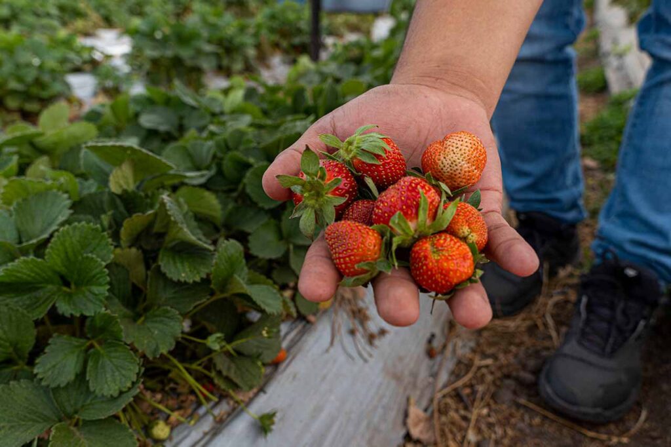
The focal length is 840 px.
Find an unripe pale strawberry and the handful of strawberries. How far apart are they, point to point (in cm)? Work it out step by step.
Unripe pale strawberry: pixel (455, 160), depth ≈ 43.7 cm
Handful of strawberries: pixel (394, 208), depth ≈ 41.3 cm
Offset across the image ≈ 4.2 cm
Depth offset = 43.7 - 41.3 = 2.4 cm
Distance = √(offset across the image² + depth offset²) = √(4.2² + 2.4²) = 4.8 cm
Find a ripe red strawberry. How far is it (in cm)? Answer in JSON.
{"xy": [370, 156], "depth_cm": 43.2}
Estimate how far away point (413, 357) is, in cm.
62.6
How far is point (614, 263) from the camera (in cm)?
64.7
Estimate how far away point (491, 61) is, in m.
0.519
